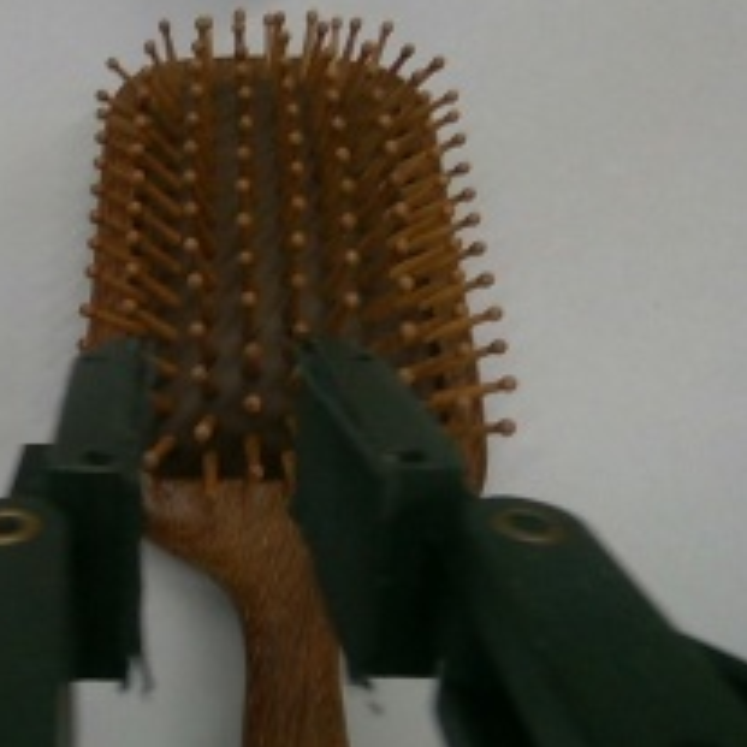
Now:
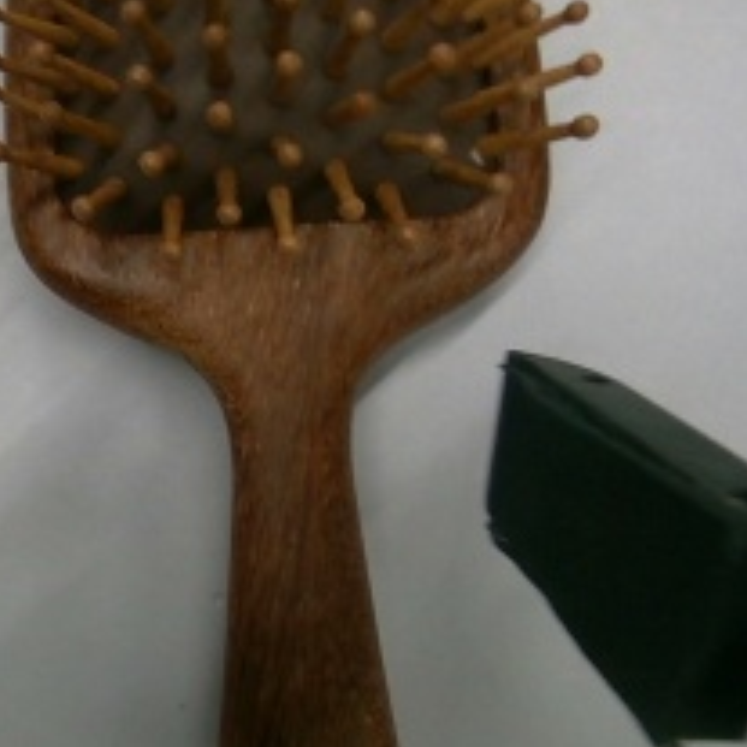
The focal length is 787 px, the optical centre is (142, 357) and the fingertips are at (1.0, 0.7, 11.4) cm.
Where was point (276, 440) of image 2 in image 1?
[281, 646]
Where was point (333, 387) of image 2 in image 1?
[324, 609]
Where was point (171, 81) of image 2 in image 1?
[214, 371]
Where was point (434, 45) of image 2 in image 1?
[402, 323]
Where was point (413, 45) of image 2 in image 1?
[383, 322]
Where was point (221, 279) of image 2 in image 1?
[243, 517]
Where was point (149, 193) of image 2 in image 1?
[194, 448]
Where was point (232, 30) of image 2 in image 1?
[260, 338]
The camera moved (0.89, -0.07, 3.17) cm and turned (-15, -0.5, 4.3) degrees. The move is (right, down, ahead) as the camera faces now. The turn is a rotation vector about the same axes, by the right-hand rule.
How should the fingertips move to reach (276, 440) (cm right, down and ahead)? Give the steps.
In image 1: (281, 646)
Lens distortion: small, but the point shifts too little to triangulate reliably
Depth ~ 9.9 cm
Right of the camera = (x - centre x) * depth / focal length = (276 - 142) * 9.9 / 787 = 1.7 cm
Down from the camera = (y - centre y) * depth / focal length = (440 - 357) * 9.9 / 787 = 1.0 cm
Offset = (right, down, depth) - fingertips = (1.7, 1.0, 9.9) - (1.0, 0.7, 11.4) = (0.7, 0.3, -1.5) cm
Would the fingertips close on that exact spot? yes
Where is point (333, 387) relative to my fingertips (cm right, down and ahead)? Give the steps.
In image 1: (324, 609)
Lens distortion: small, but the point shifts too little to triangulate reliably
Depth ~ 10.1 cm
Right of the camera = (x - centre x) * depth / focal length = (333 - 142) * 10.1 / 787 = 2.5 cm
Down from the camera = (y - centre y) * depth / focal length = (387 - 357) * 10.1 / 787 = 0.4 cm
Offset = (right, down, depth) - fingertips = (2.5, 0.4, 10.1) - (1.0, 0.7, 11.4) = (1.5, -0.3, -1.3) cm
Would the fingertips close on that exact spot? yes
